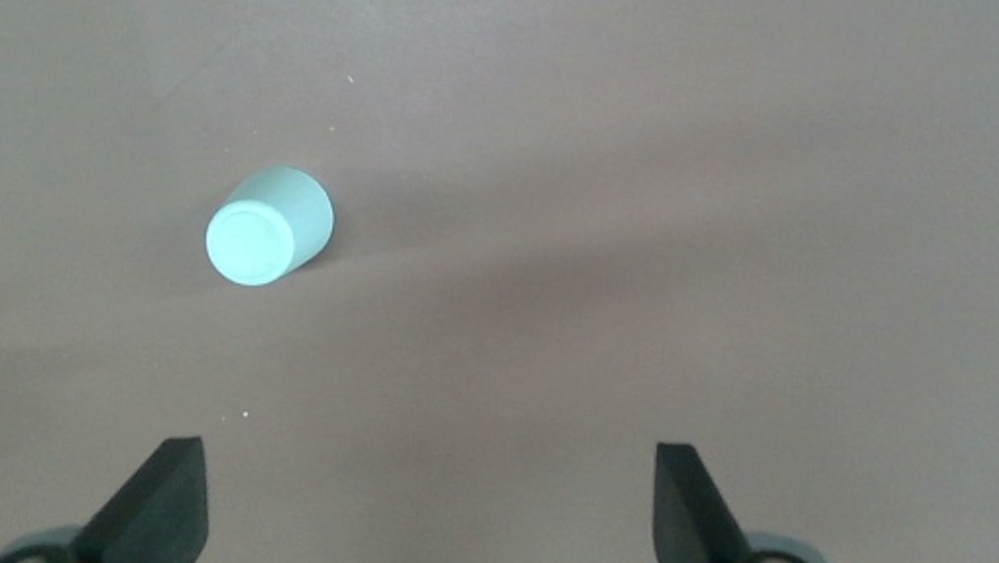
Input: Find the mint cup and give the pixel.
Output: (270, 229)
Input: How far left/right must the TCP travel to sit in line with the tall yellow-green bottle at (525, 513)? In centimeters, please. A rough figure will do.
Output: not in this picture
